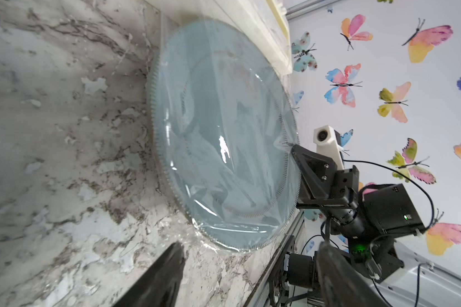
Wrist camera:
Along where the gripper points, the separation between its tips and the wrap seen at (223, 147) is 8.2 cm.
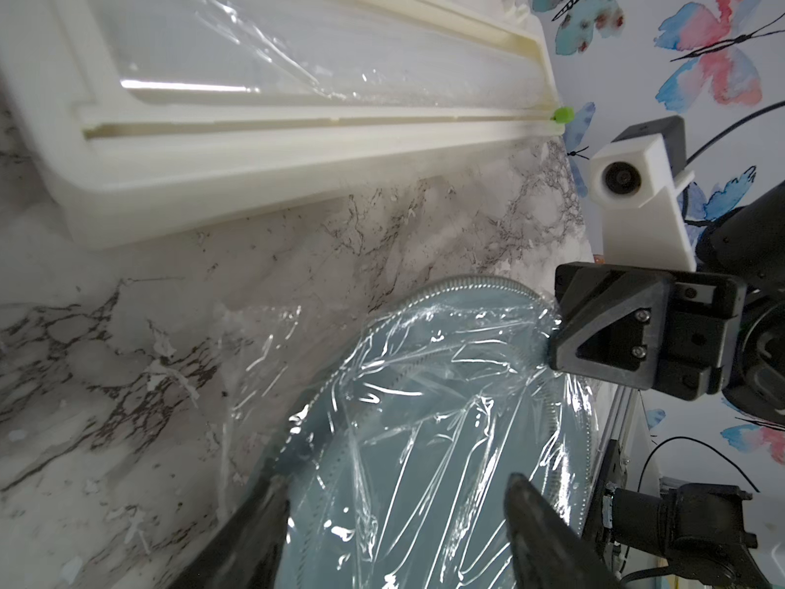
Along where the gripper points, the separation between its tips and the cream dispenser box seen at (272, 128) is 5.4 cm.
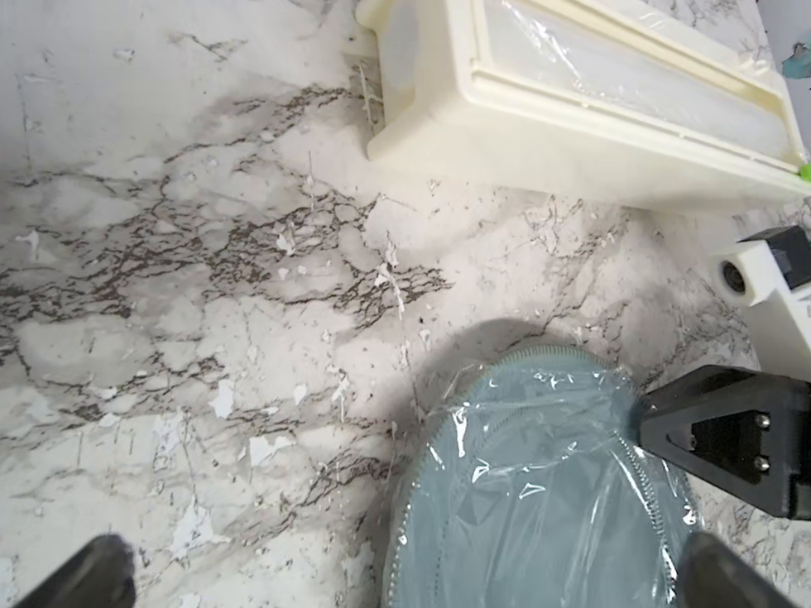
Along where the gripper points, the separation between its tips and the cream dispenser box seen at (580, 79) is 20.9 cm.
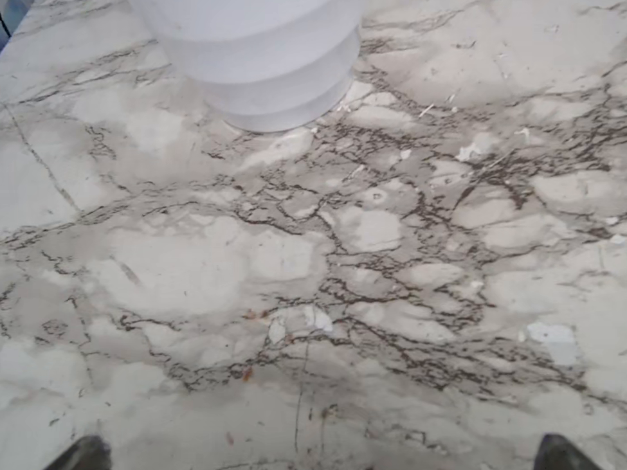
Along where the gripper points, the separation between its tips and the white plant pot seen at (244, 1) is 12.2 cm.
